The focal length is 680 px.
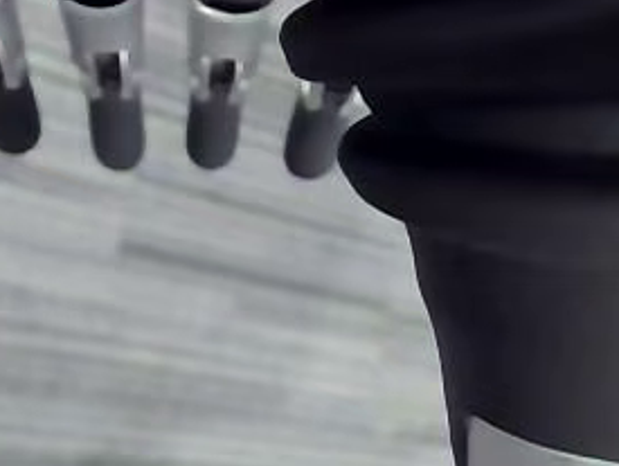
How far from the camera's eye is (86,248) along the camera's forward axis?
642mm

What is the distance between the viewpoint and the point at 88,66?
160mm

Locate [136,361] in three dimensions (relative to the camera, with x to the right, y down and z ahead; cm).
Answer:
(-17.4, 12.9, 66.2)

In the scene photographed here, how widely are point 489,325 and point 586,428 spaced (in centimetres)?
1.5

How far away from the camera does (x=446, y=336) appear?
3.51 inches

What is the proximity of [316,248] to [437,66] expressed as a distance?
0.732 metres

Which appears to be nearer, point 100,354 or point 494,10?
point 494,10

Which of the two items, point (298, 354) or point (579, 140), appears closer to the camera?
point (579, 140)

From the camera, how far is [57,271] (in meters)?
0.624

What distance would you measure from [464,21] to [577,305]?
3.0 centimetres

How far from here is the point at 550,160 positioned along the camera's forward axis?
6.9cm

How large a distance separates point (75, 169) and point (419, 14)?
0.619 metres

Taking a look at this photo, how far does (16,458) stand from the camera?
0.583m

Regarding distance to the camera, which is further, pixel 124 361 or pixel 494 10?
pixel 124 361

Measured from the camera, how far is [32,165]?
2.007ft

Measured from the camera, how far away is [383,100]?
0.254 feet

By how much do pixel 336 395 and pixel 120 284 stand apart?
0.975 feet

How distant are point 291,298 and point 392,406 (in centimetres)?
20.1

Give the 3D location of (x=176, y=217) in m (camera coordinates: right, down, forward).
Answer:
(-0.138, -0.017, 0.700)

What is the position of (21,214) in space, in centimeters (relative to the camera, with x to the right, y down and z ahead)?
(-27.0, -1.9, 60.8)

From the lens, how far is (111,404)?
0.643m
